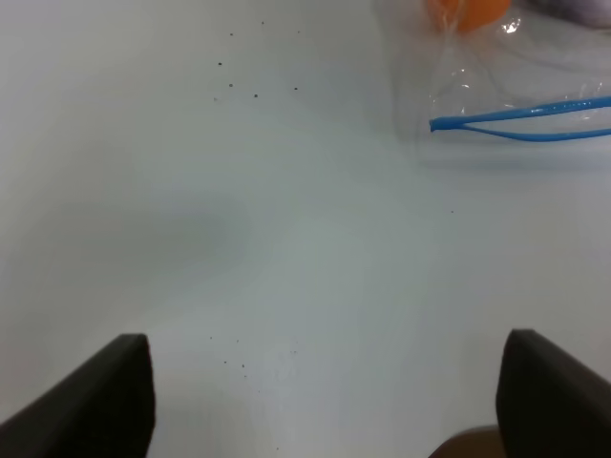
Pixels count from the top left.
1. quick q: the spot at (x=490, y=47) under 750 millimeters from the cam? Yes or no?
yes
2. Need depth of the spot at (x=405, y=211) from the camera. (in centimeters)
33.6 centimeters
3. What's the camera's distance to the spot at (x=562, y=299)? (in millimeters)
326 millimeters
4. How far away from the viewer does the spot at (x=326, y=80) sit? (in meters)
0.353 meters
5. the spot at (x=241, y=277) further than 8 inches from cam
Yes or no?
yes
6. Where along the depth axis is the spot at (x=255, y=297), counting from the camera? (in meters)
0.323 meters
